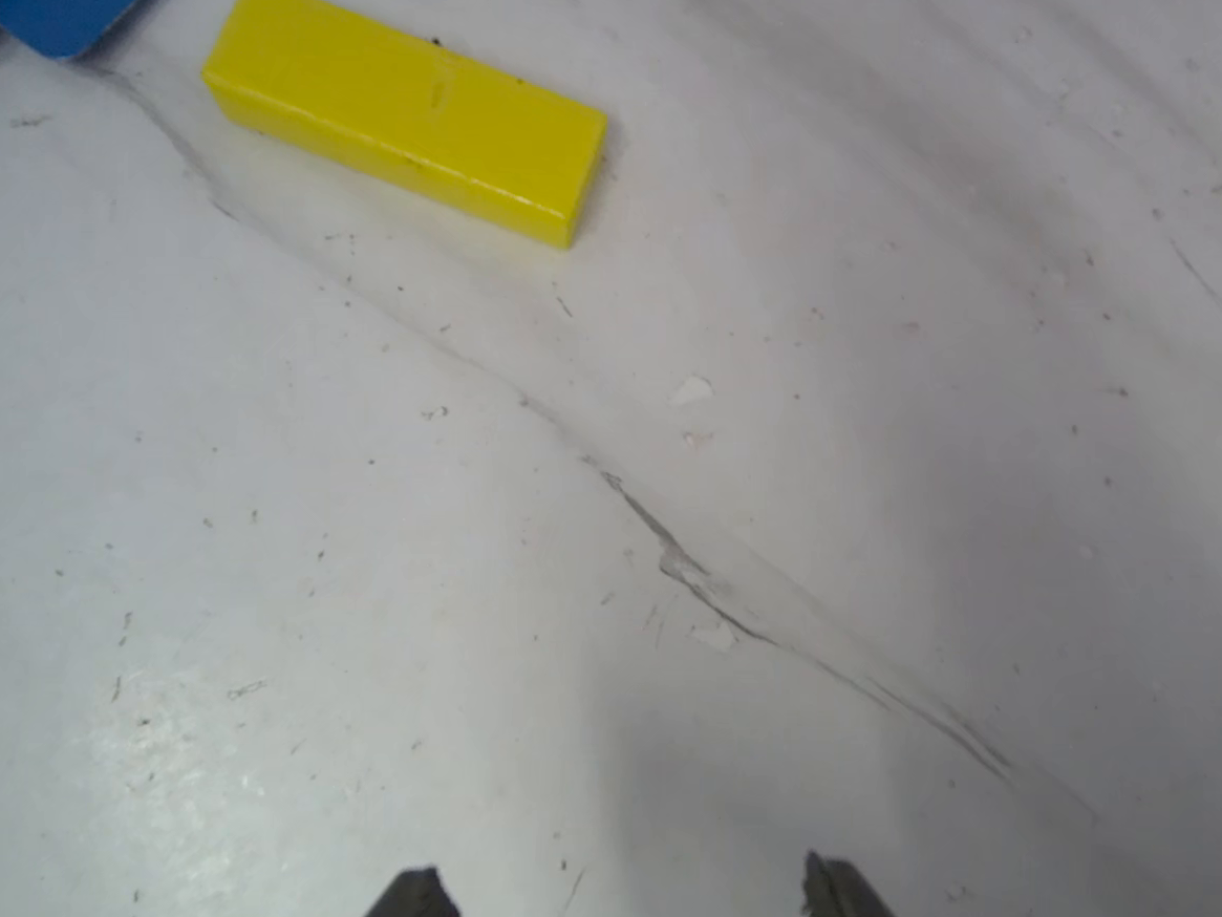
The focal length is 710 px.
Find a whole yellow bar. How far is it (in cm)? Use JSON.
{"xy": [405, 111], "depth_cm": 16.9}
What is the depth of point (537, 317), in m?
0.175
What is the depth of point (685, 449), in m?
0.174
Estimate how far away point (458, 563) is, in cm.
16.2
